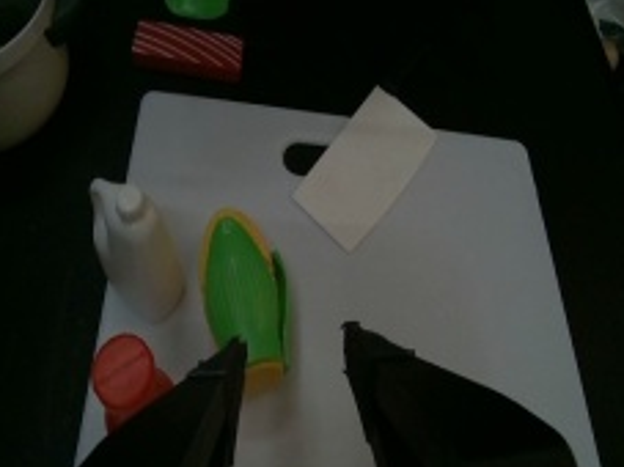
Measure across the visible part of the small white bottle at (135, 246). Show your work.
Actual size ~ 3.3 cm
Opposite edges: (100, 262), (168, 233)
Size in the image = sqrt((168 - 100)**2 + (262 - 233)**2) = 74 px
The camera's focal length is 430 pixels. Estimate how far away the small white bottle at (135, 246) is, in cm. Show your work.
Depth = focal length * actual size / size in the image = 430 * 3.3 / 74 = 19.2 cm
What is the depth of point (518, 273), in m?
0.263
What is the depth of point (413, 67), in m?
0.314
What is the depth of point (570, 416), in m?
0.236
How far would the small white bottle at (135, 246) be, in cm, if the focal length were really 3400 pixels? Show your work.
Depth = focal length * actual size / size in the image = 3400 * 3.3 / 74 = 151.6 cm
